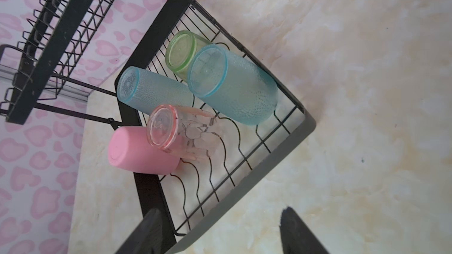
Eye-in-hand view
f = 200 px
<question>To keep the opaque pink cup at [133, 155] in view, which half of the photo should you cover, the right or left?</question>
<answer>right</answer>
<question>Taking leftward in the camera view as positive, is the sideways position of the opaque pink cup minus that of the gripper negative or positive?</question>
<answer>positive</answer>
